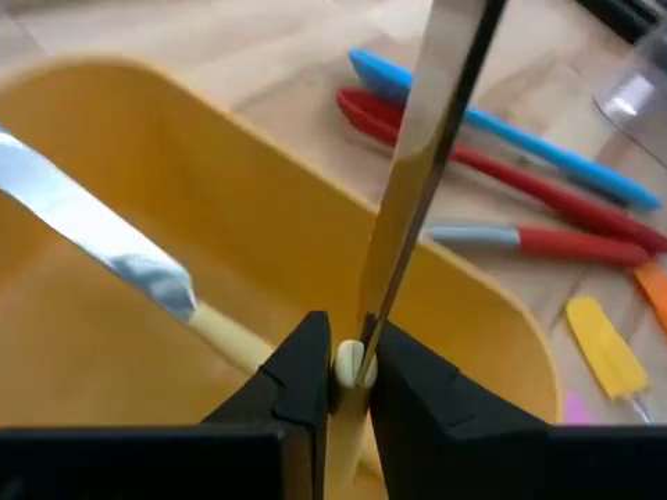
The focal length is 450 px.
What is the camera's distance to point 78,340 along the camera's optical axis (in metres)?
0.178

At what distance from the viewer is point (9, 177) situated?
129 mm

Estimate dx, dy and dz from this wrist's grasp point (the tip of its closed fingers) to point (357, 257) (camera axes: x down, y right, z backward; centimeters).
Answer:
(-1.7, 0.7, -7.1)

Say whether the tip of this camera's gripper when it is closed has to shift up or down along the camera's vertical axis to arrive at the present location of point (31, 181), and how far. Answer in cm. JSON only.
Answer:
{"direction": "up", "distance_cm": 4.1}

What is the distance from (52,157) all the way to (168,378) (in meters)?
0.099

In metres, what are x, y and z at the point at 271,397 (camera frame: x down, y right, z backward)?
(0.022, -0.009, -0.065)

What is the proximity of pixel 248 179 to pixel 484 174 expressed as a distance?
0.203m

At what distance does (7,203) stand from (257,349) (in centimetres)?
10.8

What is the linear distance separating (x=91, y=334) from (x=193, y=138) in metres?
0.092

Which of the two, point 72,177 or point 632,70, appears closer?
point 72,177

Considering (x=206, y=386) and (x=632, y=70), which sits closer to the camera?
(x=206, y=386)

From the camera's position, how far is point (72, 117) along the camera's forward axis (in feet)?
0.531

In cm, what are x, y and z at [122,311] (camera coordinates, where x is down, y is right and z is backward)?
(2.7, -9.2, -19.0)

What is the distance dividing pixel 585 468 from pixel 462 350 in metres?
0.156

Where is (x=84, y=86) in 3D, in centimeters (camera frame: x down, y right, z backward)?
(-5.9, -9.1, -15.7)

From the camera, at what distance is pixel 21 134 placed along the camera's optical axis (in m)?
0.149

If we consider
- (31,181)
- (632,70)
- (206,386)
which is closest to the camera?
(31,181)

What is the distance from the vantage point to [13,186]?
129mm

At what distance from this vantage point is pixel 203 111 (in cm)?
16.9

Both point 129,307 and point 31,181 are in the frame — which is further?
point 129,307

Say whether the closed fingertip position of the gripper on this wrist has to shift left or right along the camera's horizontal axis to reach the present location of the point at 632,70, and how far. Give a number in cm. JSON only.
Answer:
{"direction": "right", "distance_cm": 31.1}

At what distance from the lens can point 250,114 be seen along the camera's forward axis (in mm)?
292

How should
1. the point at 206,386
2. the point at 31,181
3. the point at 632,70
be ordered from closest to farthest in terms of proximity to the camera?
the point at 31,181 → the point at 206,386 → the point at 632,70

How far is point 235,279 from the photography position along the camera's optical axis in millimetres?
213

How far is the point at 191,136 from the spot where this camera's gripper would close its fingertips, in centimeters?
11.1

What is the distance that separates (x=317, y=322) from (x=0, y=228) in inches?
5.43

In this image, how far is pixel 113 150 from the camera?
18.2cm
